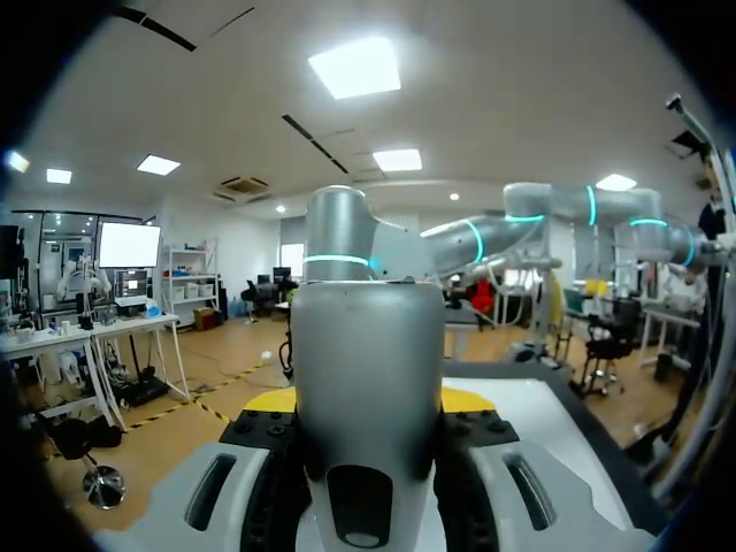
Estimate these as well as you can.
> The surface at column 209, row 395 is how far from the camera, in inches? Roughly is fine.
I'd say 64 inches.
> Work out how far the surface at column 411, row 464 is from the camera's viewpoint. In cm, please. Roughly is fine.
Around 7 centimetres.
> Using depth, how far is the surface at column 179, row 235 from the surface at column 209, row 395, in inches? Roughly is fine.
approx 136 inches
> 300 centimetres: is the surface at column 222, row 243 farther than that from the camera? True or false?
True.
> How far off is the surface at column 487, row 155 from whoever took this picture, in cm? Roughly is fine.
I'd estimate 265 centimetres.
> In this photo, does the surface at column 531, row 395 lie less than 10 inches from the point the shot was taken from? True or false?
False.
